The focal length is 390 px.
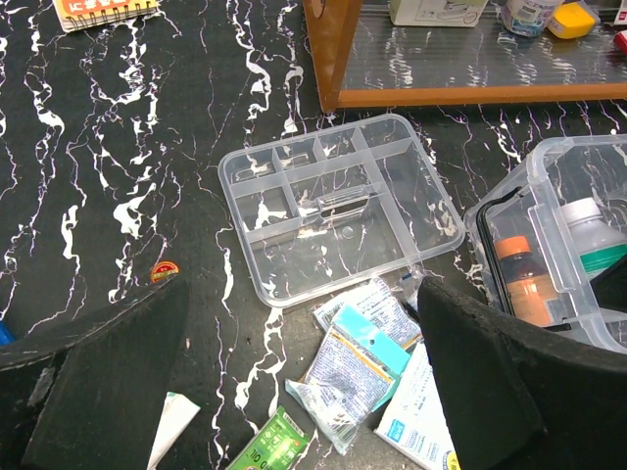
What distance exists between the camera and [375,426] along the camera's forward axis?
1.043 feet

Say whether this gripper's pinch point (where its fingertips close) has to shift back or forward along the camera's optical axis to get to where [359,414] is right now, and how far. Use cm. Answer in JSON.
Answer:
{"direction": "forward", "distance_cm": 15.4}

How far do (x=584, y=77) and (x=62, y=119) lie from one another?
0.613 m

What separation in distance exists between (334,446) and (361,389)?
0.165ft

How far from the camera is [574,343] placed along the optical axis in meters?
0.085

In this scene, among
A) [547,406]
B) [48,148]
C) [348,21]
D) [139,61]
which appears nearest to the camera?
[547,406]

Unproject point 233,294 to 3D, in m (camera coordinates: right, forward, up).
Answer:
(-0.065, 0.344, -0.051)

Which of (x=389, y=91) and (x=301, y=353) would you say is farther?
(x=389, y=91)

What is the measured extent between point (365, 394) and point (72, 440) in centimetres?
26.5

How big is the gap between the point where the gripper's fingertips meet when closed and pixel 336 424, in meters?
0.199

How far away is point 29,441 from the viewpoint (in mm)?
66

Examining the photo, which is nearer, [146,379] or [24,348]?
[24,348]

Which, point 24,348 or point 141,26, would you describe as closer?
point 24,348

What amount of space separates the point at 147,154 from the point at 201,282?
0.477 ft

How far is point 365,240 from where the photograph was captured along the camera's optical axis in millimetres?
374

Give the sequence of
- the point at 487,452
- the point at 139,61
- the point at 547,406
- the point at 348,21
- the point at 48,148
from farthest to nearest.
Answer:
1. the point at 139,61
2. the point at 48,148
3. the point at 348,21
4. the point at 487,452
5. the point at 547,406

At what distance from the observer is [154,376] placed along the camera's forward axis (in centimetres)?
11.7

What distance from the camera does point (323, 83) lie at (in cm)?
40.3

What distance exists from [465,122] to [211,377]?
38.0 cm

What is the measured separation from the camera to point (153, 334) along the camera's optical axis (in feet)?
0.382

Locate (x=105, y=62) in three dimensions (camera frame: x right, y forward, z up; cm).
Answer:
(-22.1, 41.8, 19.3)

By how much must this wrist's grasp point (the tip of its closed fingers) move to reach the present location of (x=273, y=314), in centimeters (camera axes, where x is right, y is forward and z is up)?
(-2.7, 19.2, -4.9)

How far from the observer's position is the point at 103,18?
42.8 centimetres

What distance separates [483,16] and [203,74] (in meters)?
0.372

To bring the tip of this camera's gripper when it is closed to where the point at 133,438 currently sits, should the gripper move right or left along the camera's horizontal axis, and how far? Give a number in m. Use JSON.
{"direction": "left", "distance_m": 0.046}

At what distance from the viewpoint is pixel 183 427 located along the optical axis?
0.298m

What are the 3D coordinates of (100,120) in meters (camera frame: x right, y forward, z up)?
(-0.212, 0.391, 0.120)
